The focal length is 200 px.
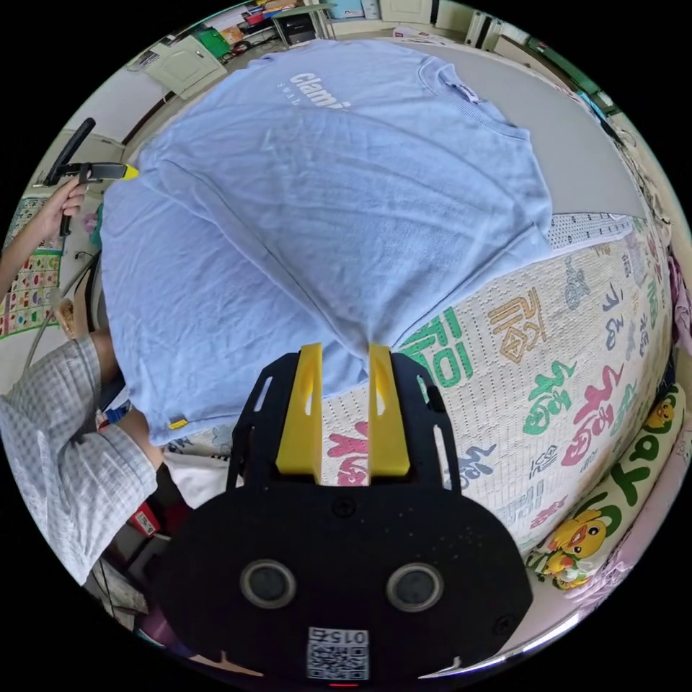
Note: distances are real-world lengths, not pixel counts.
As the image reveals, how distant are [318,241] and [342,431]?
255 mm

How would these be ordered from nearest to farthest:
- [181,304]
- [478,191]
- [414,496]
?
1. [414,496]
2. [478,191]
3. [181,304]

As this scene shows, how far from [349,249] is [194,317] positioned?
237 mm

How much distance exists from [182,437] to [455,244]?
1.859 feet

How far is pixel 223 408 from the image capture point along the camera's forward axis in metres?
0.291

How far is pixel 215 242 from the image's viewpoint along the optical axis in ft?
0.714

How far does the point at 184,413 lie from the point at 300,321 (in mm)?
305

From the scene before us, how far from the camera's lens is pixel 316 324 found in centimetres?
23.7

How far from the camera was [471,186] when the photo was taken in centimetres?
17.7

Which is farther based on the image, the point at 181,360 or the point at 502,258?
the point at 181,360

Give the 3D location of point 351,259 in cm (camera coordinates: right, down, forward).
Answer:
(0.4, -10.2, 21.2)

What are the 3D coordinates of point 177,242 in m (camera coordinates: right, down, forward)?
(-0.259, -0.165, 0.217)

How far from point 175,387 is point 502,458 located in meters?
0.602

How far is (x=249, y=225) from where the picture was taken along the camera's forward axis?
0.684 feet

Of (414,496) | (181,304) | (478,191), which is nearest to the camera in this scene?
(414,496)

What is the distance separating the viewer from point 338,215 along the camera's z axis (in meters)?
0.200

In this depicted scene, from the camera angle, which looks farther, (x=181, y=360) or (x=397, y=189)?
(x=181, y=360)

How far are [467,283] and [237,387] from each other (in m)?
0.341

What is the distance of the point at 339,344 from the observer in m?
0.242

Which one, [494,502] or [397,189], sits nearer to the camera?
[397,189]

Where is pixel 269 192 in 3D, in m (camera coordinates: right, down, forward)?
(-0.097, -0.196, 0.195)

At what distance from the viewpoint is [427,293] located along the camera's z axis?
0.212 meters

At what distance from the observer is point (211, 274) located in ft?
0.754
